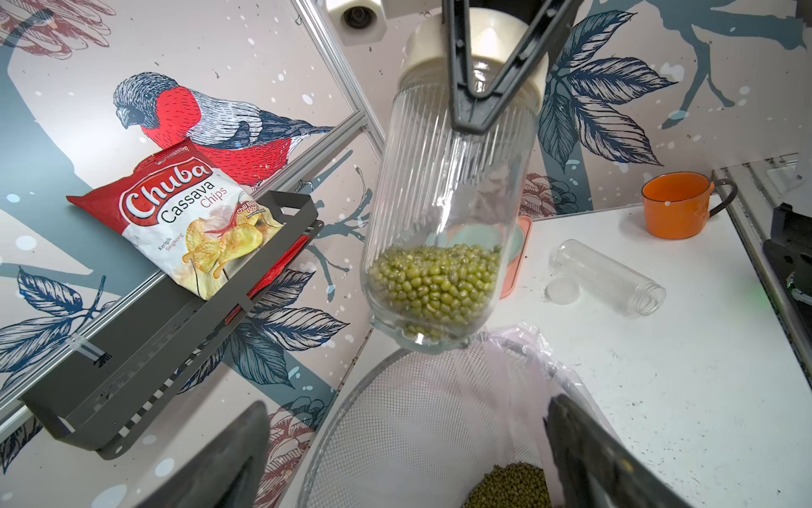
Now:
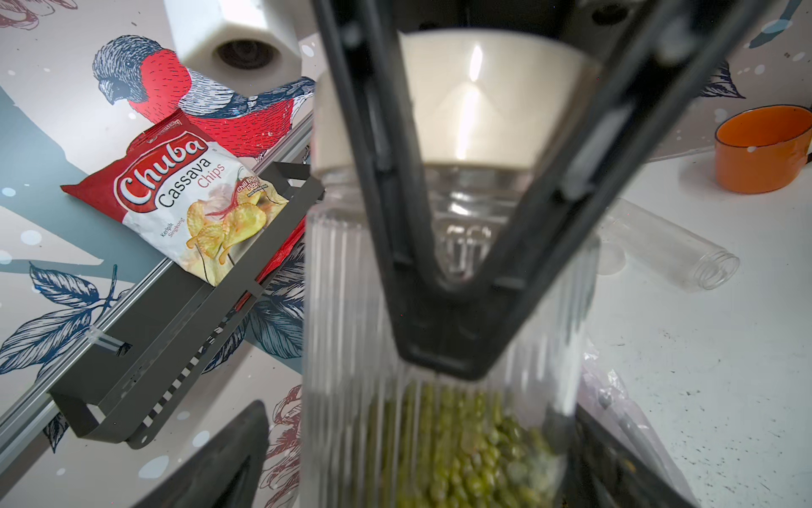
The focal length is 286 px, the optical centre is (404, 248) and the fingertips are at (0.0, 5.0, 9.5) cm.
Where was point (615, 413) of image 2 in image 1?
[559, 378]
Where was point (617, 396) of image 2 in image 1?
[561, 366]
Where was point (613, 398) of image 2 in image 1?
[558, 368]
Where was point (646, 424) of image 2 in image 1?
[581, 384]
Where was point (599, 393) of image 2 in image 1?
[548, 365]
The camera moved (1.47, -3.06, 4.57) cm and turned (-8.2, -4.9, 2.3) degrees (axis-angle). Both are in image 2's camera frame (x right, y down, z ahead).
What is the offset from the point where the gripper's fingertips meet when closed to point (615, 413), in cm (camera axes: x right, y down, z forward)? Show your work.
In image 1: (559, 378)
Lens distortion: small
Corrected for the turn = (559, 378) rotated by (8.2, 4.9, -2.3) degrees = (587, 330)
Parallax in y = 330 - 413 = -83 px
Pixels from centre = 330 - 248 = 82 px
Depth = (focal length * move down - pixels from centre * move ahead) / parallax = (286 * (-3.06) - 82 * 4.57) / (-83) = (-875.16 - 374.74) / (-83) = -1249.9 / (-83) = 15.1 cm
Right of the camera ~ 11.2 cm
Down from the camera ~ 8.2 cm
From the fingertips = (right, down, depth) - fingertips = (11.2, 8.2, 15.1) - (0.0, 5.0, 9.5) = (11.2, 3.2, 5.6) cm
Would the fingertips close on that exact spot? no
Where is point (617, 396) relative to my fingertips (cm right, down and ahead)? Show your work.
In image 1: (561, 366)
Lens distortion: small
Corrected for the turn = (561, 366) rotated by (8.2, 4.9, -2.3) degrees = (590, 318)
Parallax in y = 318 - 396 = -78 px
Pixels from centre = 318 - 248 = 70 px
Depth = (focal length * move down - pixels from centre * move ahead) / parallax = (286 * (-3.06) - 70 * 4.57) / (-78) = (-875.16 - 319.9) / (-78) = -1195.06 / (-78) = 15.3 cm
Right of the camera ~ 11.5 cm
Down from the camera ~ 7.5 cm
From the fingertips = (right, down, depth) - fingertips = (11.5, 7.5, 15.3) - (0.0, 5.0, 9.5) = (11.5, 2.5, 5.8) cm
Would the fingertips close on that exact spot? no
